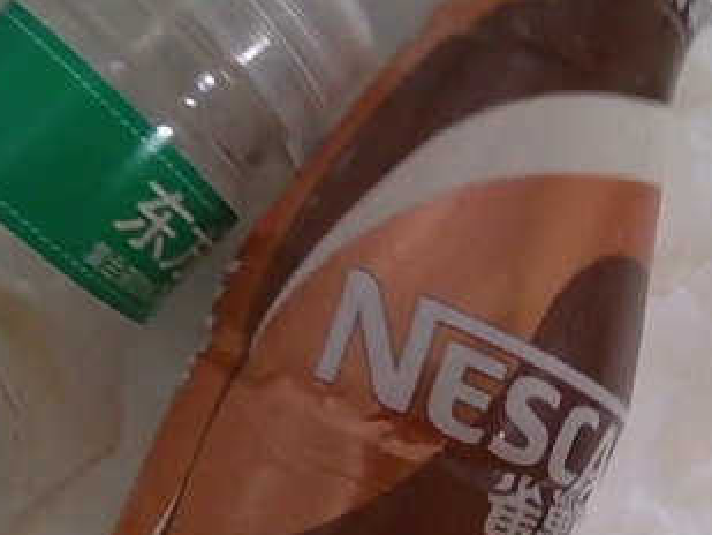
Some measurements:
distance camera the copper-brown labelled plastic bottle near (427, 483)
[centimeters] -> Somewhere near 9.1 cm.
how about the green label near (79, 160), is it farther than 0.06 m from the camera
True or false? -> True
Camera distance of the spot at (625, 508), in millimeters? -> Looks like 154 mm.
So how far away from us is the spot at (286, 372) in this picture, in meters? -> It's 0.097 m away.
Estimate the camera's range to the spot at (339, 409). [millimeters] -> Close to 93 mm.
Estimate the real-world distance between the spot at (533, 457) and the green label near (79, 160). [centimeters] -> Best guess: 5.8 cm.
